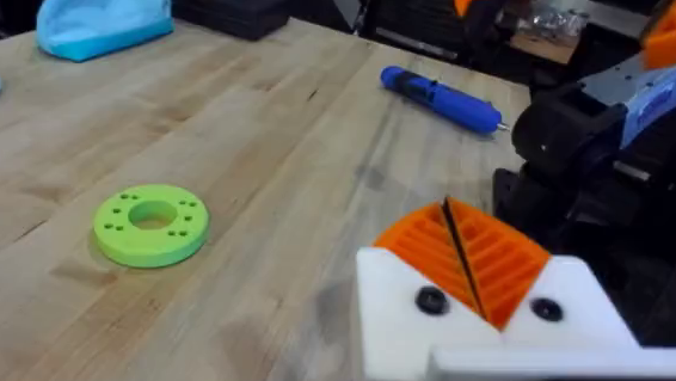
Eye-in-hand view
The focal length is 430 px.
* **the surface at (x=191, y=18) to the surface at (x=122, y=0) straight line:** 16.3 cm
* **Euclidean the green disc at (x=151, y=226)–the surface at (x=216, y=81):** 31.8 cm
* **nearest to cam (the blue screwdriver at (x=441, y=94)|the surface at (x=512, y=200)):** The surface at (x=512, y=200)
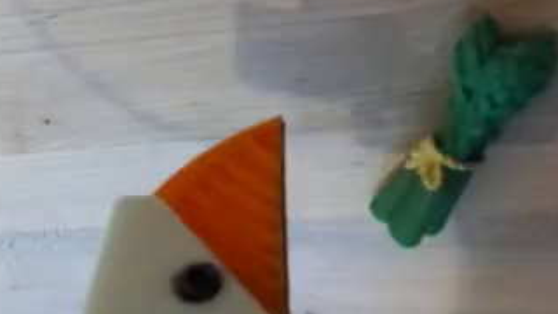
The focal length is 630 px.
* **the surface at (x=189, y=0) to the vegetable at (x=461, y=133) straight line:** 11.6 cm
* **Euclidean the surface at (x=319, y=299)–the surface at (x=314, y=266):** 2.2 cm
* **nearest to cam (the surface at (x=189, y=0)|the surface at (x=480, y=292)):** The surface at (x=189, y=0)
